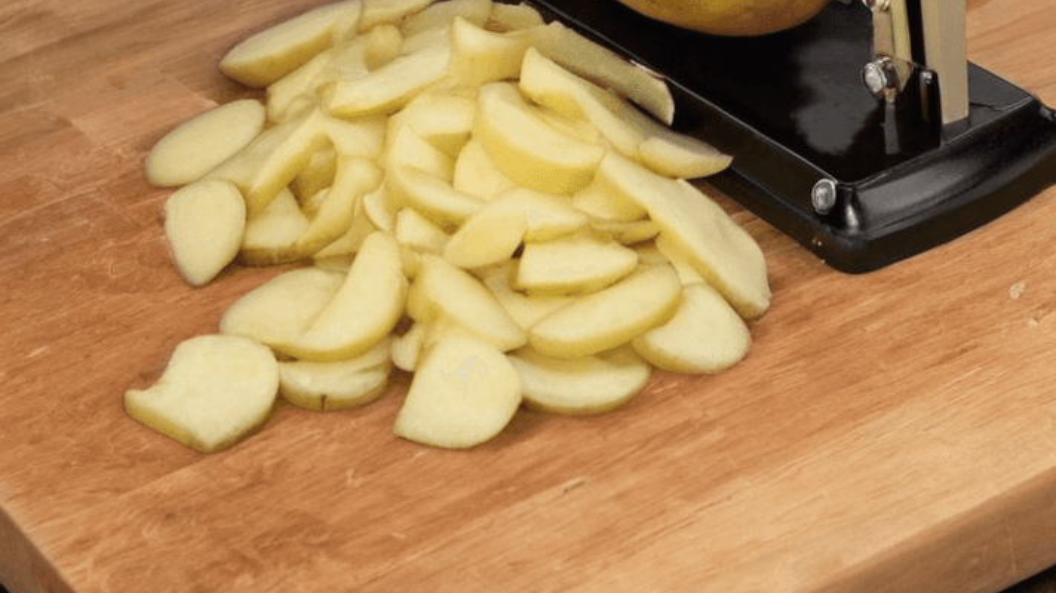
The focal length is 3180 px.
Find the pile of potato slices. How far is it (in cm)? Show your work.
Position in the image: (441, 224)
Edges: (165, 229), (743, 229)
Size in pixels = 743 - 165 = 578 px
True size: about 15.1 cm
Depth = focal length * true size / size in pixels = 3180 * 15.1 / 578 = 83.1 cm
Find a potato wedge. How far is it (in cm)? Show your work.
Position in the image: (697, 232)
Edges: (607, 154), (769, 298)
Size in pixels = sqrt((769 - 607)^2 + (298 - 154)^2) = 217 px
True size: about 5.6 cm
Depth = focal length * true size / size in pixels = 3180 * 5.6 / 217 = 82.1 cm
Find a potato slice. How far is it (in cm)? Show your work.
Position in the image: (619, 120)
Edges: (522, 68), (715, 174)
Size in pixels = sqrt((715 - 522)^2 + (174 - 68)^2) = 220 px
True size: about 5.9 cm
Depth = focal length * true size / size in pixels = 3180 * 5.9 / 220 = 85.3 cm
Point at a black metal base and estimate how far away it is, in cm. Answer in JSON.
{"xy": [807, 119], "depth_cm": 86.1}
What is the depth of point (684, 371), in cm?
80.0
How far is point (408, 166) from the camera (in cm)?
83.8
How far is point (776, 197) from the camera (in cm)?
84.6
